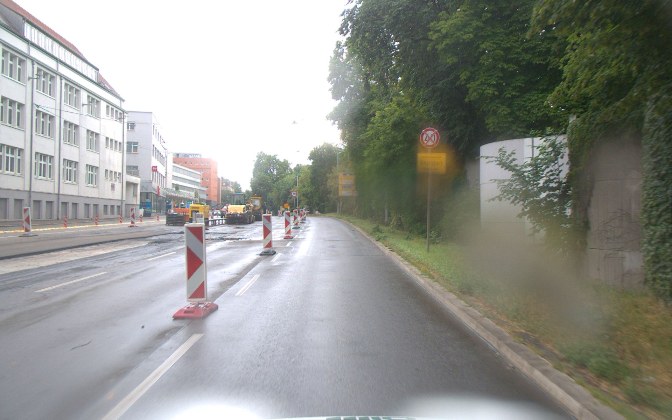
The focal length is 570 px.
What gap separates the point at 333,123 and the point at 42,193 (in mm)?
31038

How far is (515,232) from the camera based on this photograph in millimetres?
21431

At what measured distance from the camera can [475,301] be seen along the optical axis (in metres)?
8.74

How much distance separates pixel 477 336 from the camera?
726 centimetres

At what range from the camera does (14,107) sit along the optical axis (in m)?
48.1

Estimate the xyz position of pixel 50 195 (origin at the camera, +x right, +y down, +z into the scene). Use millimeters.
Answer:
(-27933, -975, 54186)

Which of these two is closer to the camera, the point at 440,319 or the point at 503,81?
the point at 440,319

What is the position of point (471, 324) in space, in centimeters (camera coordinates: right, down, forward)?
(174, 150, 755)

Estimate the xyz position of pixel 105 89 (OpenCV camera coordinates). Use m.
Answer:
(-28.69, -13.64, 68.80)

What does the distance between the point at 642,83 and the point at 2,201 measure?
49.5 metres

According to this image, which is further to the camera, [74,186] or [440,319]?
[74,186]

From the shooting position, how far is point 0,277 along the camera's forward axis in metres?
12.2

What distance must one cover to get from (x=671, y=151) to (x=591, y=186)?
4382mm

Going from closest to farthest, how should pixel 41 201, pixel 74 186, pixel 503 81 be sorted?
pixel 503 81
pixel 41 201
pixel 74 186

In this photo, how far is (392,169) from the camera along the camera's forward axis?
2974 centimetres

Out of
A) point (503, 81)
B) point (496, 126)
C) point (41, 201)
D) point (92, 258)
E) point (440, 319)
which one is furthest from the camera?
point (41, 201)

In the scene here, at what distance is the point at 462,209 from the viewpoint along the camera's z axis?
2510 centimetres

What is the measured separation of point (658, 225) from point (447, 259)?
17.9 ft

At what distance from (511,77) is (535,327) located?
17.3m

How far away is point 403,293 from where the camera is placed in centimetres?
1022

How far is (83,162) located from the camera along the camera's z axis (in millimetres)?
61516

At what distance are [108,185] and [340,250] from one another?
57.3 metres
